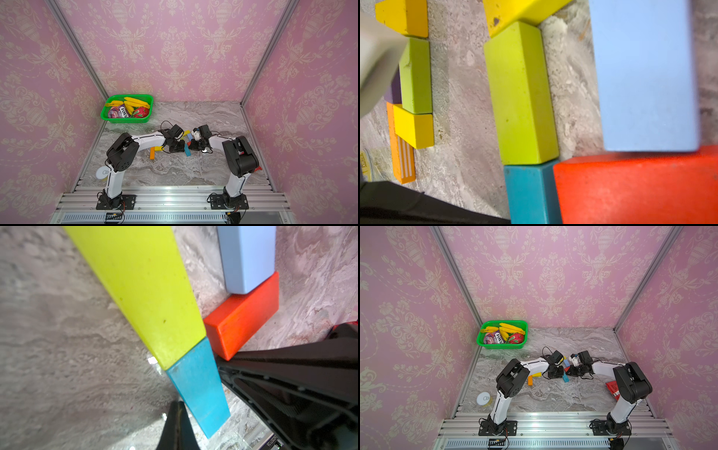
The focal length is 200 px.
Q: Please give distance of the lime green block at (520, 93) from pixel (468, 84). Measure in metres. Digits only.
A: 0.078
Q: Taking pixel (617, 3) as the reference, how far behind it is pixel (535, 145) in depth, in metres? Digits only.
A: 0.030
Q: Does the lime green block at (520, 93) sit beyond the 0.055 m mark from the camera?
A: Yep
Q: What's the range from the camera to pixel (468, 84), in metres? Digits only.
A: 0.159
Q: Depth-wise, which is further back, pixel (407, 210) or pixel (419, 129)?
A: pixel (419, 129)
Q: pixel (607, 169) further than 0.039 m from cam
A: Yep
